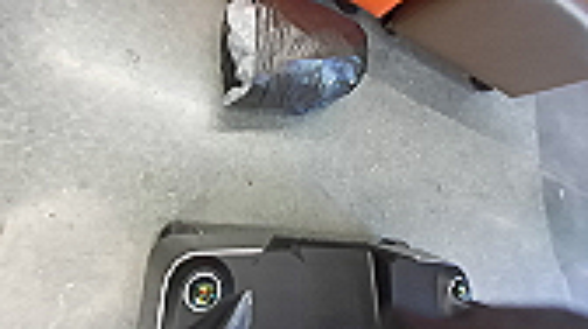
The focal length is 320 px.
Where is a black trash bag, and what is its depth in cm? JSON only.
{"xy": [295, 47], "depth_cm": 63.5}
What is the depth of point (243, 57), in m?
0.732
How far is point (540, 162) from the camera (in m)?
1.439
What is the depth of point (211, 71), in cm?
81.1
